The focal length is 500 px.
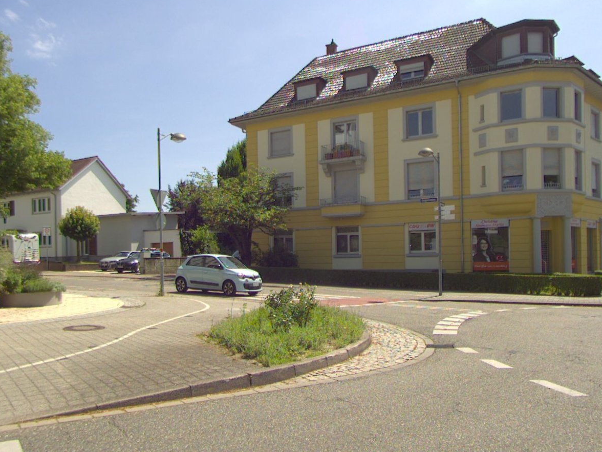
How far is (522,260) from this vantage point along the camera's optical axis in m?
27.7

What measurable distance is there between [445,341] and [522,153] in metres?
20.6

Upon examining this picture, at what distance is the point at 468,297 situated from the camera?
19061 mm

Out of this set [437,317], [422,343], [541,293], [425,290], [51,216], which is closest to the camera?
[422,343]

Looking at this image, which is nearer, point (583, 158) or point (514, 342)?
point (514, 342)

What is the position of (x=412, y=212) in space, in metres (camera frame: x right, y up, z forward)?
(6.45, 0.69, 30.37)

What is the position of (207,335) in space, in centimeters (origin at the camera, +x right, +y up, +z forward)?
(-153, -171, 803)

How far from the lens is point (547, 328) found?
36.2 feet

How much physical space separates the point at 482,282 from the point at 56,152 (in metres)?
21.9

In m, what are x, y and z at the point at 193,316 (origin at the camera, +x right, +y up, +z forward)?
(-2.34, -1.88, 10.63)

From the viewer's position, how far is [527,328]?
1112cm

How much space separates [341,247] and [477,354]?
24.6m

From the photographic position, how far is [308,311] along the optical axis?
33.6ft

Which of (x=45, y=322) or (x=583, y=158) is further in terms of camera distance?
(x=583, y=158)

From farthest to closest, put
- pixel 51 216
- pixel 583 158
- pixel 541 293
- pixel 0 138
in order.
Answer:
pixel 51 216, pixel 583 158, pixel 0 138, pixel 541 293

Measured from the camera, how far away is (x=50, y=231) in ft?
144

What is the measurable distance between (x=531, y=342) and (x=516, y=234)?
2008cm

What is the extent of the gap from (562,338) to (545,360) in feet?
7.34

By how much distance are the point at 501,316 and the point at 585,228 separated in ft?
75.5

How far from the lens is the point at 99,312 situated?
1100cm

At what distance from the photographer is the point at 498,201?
28.0 m

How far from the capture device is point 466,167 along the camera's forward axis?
2922 centimetres

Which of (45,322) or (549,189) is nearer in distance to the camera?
(45,322)
